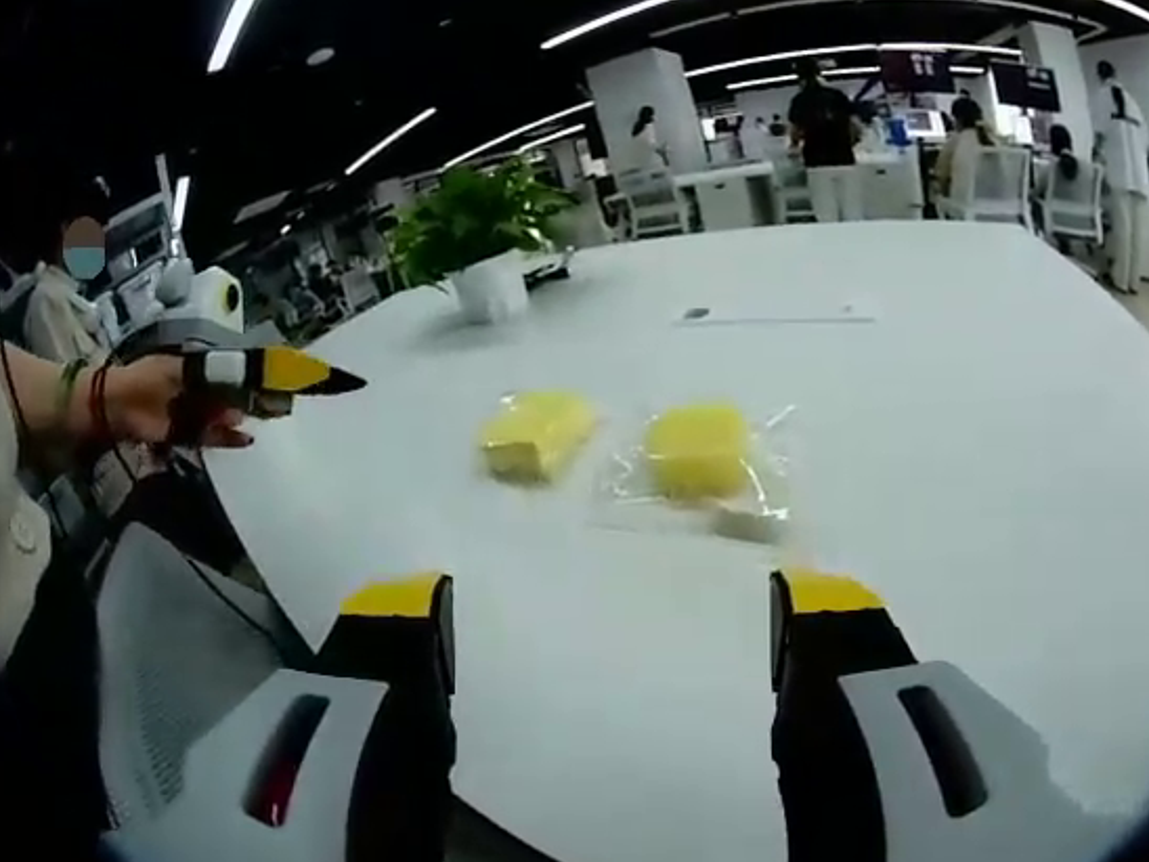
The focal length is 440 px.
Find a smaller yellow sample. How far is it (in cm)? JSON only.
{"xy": [531, 439], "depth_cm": 37.1}
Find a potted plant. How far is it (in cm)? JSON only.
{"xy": [466, 235], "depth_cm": 77.0}
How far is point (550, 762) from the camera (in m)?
0.162
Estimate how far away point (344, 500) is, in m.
0.430
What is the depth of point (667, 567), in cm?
26.4
